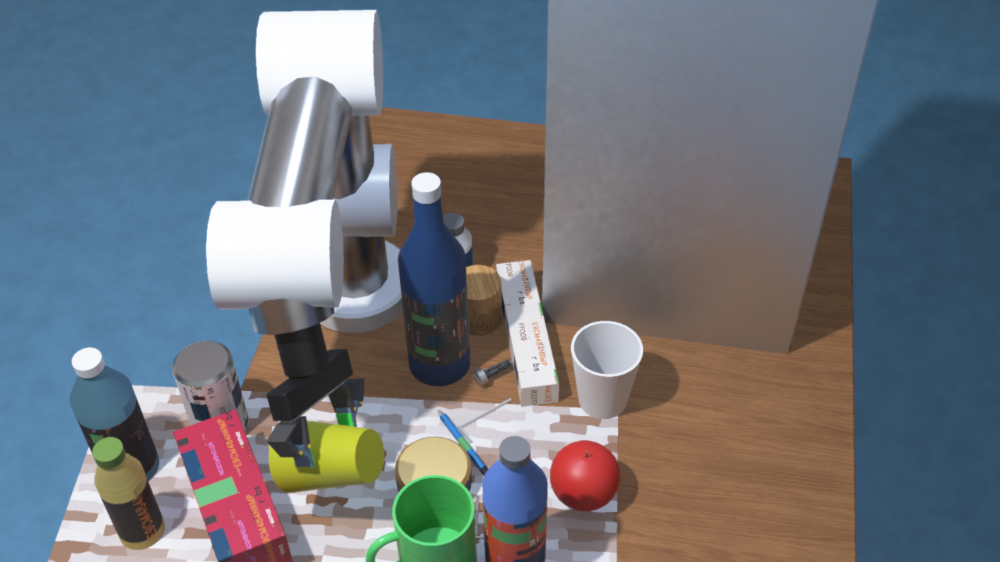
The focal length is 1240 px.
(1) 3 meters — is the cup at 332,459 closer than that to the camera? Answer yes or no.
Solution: Yes
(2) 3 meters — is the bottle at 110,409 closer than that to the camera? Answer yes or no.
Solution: Yes
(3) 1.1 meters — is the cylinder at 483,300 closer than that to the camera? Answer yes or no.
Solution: No
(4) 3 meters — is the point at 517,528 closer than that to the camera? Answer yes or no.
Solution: Yes
